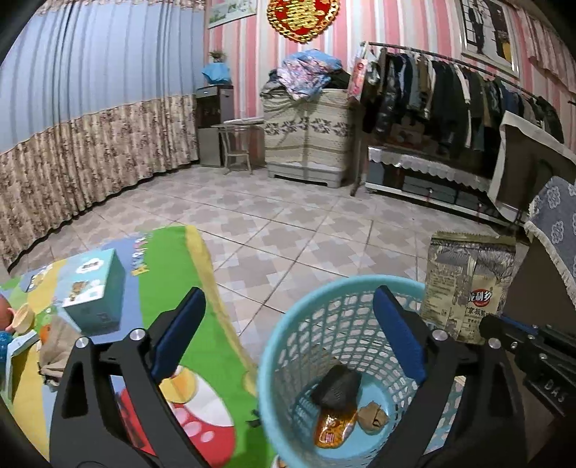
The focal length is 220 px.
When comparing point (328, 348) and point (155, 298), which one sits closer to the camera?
point (155, 298)

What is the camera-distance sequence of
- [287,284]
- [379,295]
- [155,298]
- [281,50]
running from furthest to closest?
[281,50] > [287,284] > [155,298] > [379,295]

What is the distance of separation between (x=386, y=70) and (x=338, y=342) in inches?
71.25

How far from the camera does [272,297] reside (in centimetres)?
87.7

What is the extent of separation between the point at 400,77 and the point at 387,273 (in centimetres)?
142.3

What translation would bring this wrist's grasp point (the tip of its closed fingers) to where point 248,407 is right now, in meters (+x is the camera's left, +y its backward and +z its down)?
(0.032, -0.010, 0.115)

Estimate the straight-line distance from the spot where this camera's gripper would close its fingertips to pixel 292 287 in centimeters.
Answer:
82.7

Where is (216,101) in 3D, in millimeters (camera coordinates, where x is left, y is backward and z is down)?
(835, -2225, -1502)

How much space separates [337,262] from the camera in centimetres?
107.2

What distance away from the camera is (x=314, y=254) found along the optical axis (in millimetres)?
1128

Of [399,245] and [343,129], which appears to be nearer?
[399,245]

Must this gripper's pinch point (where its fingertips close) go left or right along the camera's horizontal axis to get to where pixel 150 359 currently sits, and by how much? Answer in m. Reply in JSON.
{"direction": "left", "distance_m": 0.047}

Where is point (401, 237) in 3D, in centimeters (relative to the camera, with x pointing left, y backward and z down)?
(-71.2, -126.2, 5.0)

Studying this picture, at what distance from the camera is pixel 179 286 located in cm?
26.5

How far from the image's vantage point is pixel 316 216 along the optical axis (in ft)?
4.86

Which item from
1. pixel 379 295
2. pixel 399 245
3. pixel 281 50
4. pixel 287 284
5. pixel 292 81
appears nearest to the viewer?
pixel 379 295

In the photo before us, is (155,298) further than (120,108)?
No

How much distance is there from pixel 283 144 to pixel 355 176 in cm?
74.7

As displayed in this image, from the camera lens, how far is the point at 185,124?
240.2 centimetres

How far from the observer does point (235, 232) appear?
1.30 meters

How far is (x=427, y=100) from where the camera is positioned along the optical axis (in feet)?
3.89

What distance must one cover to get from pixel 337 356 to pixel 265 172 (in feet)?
7.27

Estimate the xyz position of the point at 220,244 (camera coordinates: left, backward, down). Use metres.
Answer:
(0.371, -1.193, 0.086)

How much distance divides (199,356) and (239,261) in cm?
90.5

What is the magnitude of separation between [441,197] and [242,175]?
1.95 meters

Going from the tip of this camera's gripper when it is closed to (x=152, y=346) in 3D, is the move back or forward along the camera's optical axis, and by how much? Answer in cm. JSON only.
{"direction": "back", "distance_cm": 7.0}

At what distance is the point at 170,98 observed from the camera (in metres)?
2.06
